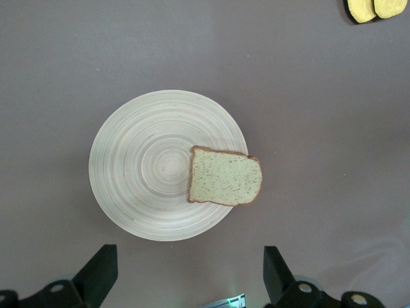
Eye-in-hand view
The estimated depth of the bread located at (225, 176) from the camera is 48.7 cm.
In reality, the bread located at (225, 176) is 13.9 cm wide.
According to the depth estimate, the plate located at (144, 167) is 48.3 cm from the camera.
